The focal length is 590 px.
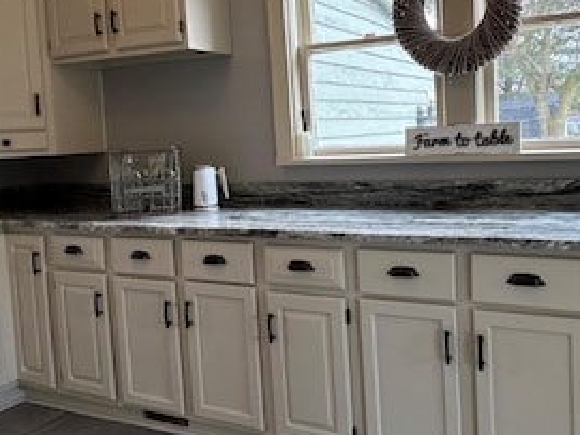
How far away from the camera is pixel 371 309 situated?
2021mm

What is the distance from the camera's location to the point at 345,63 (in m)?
2.70

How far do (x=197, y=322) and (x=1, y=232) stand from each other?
3.87ft

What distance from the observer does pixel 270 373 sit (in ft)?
7.53

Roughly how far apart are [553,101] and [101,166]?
2520 millimetres

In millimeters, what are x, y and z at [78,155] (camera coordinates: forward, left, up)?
(3491, 1161, 365)

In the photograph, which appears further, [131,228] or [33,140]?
[33,140]

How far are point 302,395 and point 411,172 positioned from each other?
3.31 ft

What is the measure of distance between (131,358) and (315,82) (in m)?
1.47

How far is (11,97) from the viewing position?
3112 mm

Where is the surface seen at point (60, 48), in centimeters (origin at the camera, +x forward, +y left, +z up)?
(307, 112, 86)

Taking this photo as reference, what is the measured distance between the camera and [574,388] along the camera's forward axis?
1686 millimetres

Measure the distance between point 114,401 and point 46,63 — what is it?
1700 mm

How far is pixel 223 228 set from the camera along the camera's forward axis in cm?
230

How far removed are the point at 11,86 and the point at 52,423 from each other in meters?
1.62

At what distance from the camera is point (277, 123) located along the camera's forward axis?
281 centimetres

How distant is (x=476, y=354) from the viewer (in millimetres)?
1836

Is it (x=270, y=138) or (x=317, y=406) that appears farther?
(x=270, y=138)

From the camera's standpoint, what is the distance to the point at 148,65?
10.6 feet

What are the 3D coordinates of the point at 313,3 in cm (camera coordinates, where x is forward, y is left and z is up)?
(275, -13, 102)

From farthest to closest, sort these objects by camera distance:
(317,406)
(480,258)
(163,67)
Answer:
(163,67)
(317,406)
(480,258)

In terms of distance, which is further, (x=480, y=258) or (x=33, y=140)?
(x=33, y=140)

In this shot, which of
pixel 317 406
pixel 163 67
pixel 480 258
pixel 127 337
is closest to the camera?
pixel 480 258
